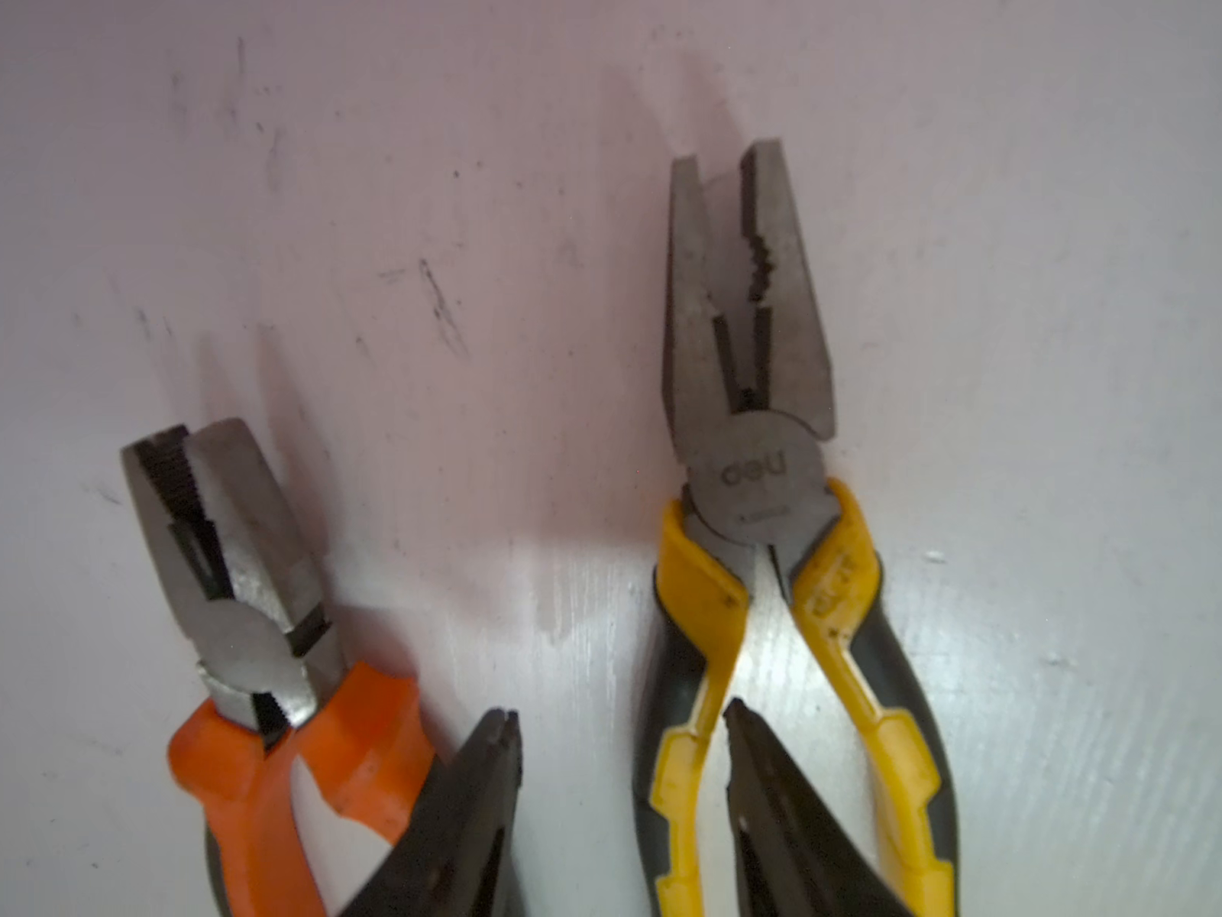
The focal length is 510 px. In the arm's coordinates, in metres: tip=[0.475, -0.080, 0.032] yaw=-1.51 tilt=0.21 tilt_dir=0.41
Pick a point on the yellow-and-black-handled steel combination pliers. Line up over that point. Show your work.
Yellow-and-black-handled steel combination pliers: at (760, 501)
Where the gripper would land: (621, 669)
Gap right in the picture ≈ 0.022 m
Gap up in the picture ≈ 0.046 m
Picture right, in the arm's axes = (cos(yaw), sin(yaw)) = (cos(-1.51), sin(-1.51)) = (0.061, -0.998)
Picture up, in the arm's axes = (-sin(yaw), cos(yaw)) = (0.998, 0.061)
Move = gap right × picture right + gap up × picture up = 0.022 × (0.061, -0.998) + 0.046 × (0.998, 0.061) = (0.047, -0.019) m
New position = tip + move = (0.475, -0.080) + (0.047, -0.019) = (0.522, -0.099) m
Distance to move = √(0.047² + (-0.019)²) = 0.051 m
Lined up already (within 0.02 m)? 0.051 ≥ 0.02, so no
